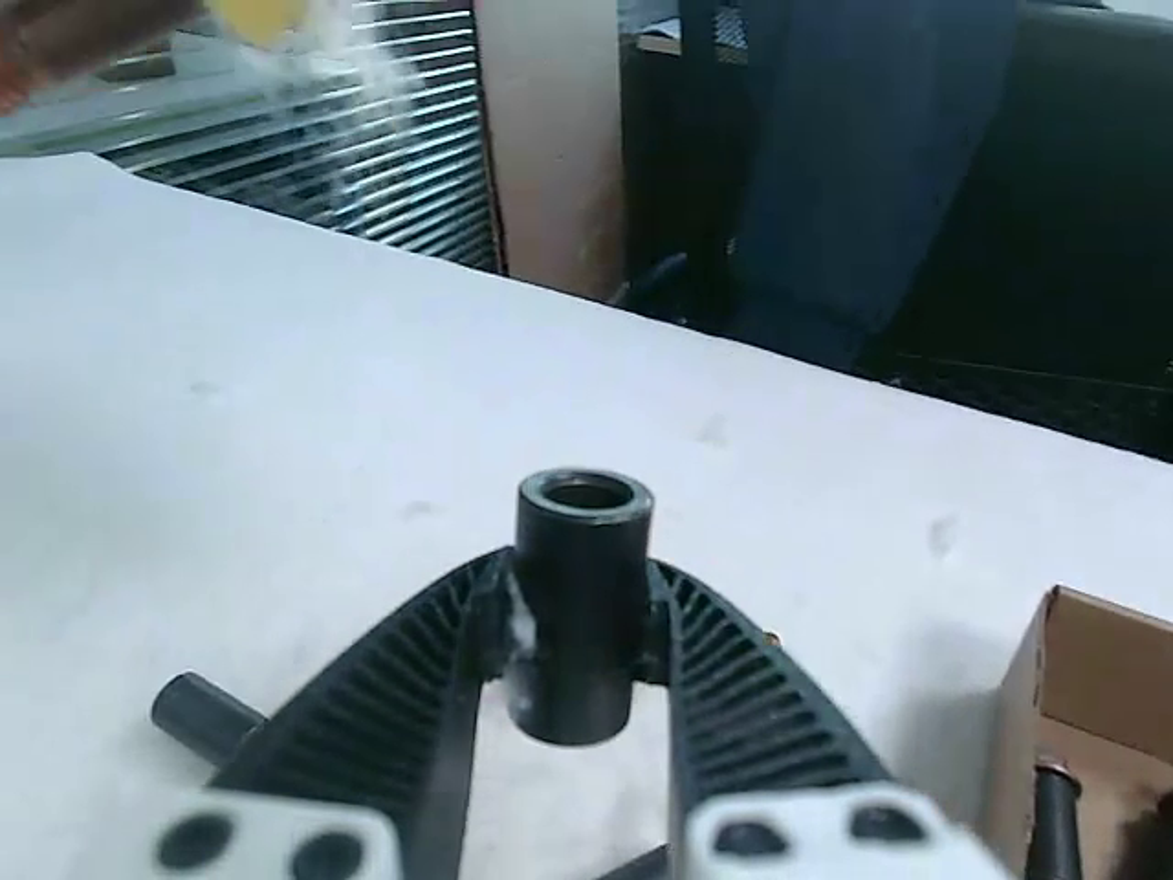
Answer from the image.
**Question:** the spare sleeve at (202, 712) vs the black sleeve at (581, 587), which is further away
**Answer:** spare sleeve

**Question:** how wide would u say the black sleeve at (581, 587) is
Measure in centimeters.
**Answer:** 2.0

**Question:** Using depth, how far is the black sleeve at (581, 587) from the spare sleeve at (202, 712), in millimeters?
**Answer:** 173

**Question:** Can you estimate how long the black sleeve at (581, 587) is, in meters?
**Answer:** 0.041

